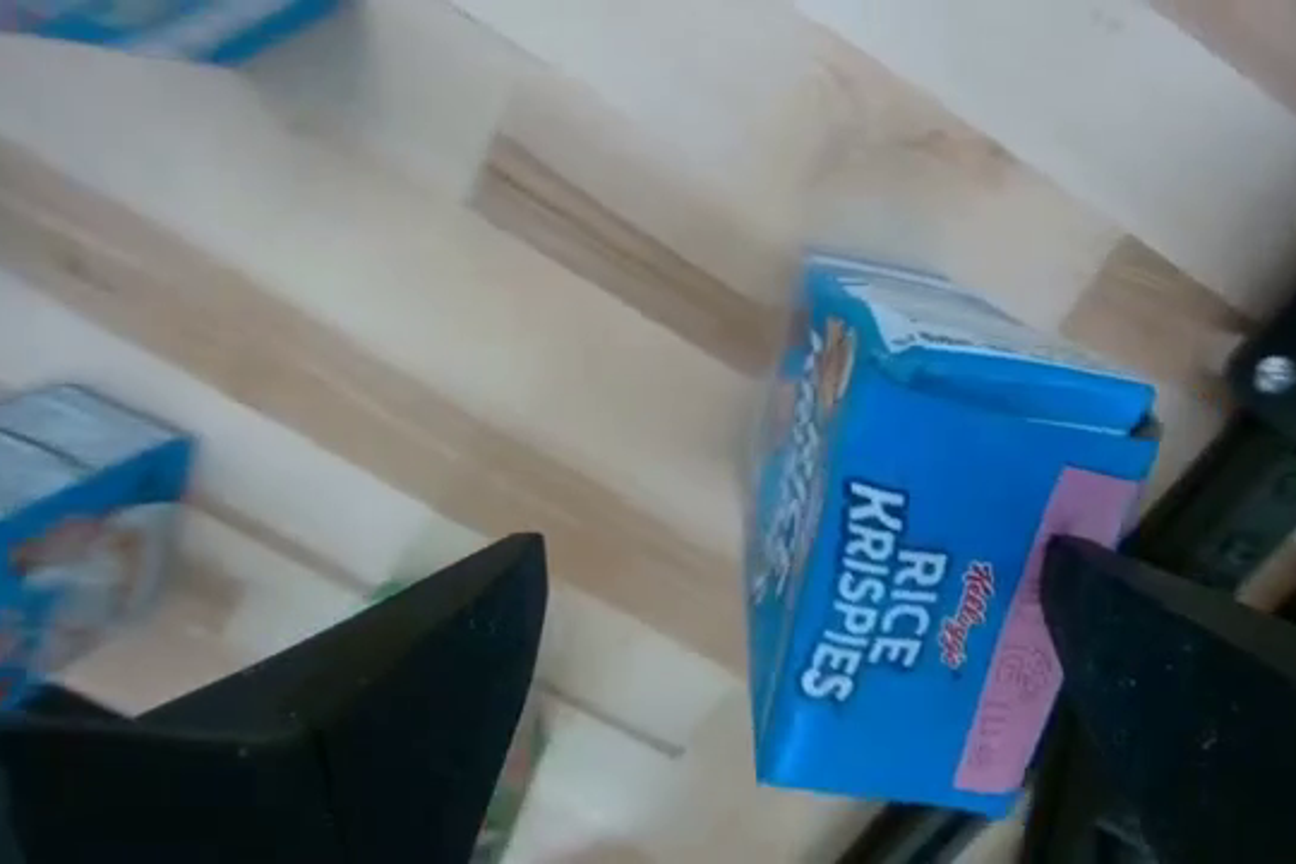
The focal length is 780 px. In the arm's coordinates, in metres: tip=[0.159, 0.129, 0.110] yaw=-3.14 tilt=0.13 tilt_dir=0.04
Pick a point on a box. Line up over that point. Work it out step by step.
Box: at (70, 469)
Where the gripper would land: (797, 568)
Error right in the picture ~ -0.193 m
Error up in the picture ~ -0.026 m (measured parallel to the ground, though from here the point appears above the landing spot)
Picture right, in the arm's axes = (cos(yaw), sin(yaw)) = (cos(-3.14), sin(-3.14)) = (-1.000, -0.002)
Picture up, in the arm's axes = (-sin(yaw), cos(yaw)) = (0.002, -1.000)
Move = error right * picture right + error up * picture up = -0.193 * (-1.000, -0.002) + (-0.026) * (0.002, -1.000) = (0.193, 0.026) m
New position = tip + move = (0.159, 0.129) + (0.193, 0.026) = (0.352, 0.155) m
Distance to move = sqrt(0.193**2 + 0.026**2) = 0.195 m
Lined up to begin with (within 0.02 m)? 0.195 >= 0.02, so no
